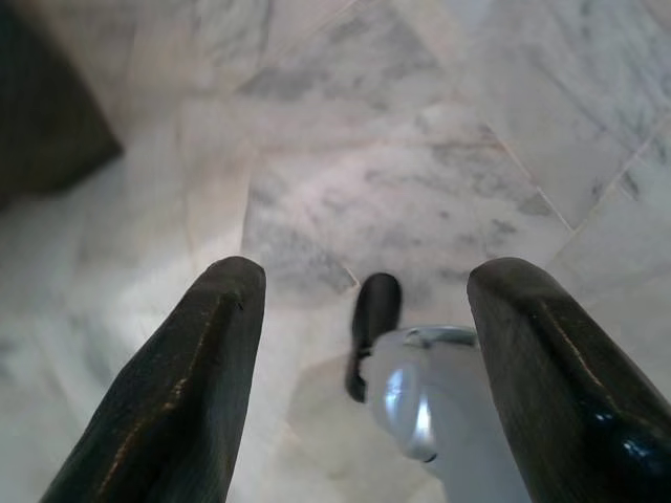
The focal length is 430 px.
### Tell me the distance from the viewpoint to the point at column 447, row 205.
64.2 cm

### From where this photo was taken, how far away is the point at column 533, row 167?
64.6 cm

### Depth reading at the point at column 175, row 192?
64.2 cm

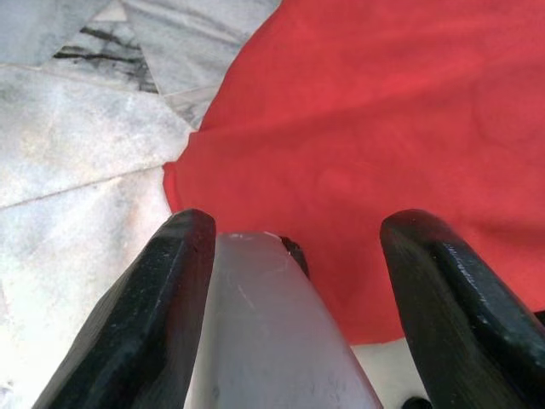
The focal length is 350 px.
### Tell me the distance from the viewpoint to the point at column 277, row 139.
33.9 cm

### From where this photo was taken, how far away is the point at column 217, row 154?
40.8 cm

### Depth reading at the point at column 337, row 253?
30.8 cm

